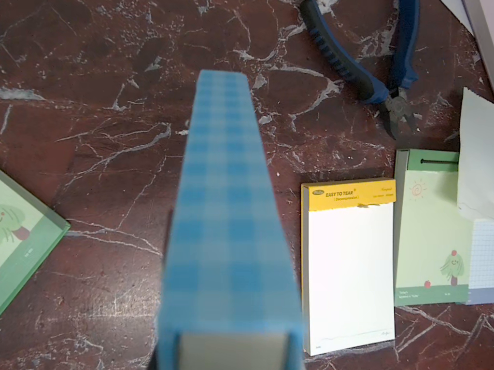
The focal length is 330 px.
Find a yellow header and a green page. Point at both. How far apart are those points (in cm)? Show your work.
Yellow header: at (354, 193), depth ≈ 29.6 cm
Green page: at (434, 233), depth ≈ 32.1 cm
Gap in the image plane ≈ 10.0 cm
Depth gap = 32.1 − 29.6 = 2.5 cm
Straight-line distance = √(gap in the image plane² + depth gap²) = √(10.0² + 2.5²) = 10.3 cm
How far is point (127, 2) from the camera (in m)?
0.258
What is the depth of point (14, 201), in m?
0.231
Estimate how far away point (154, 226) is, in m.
0.269
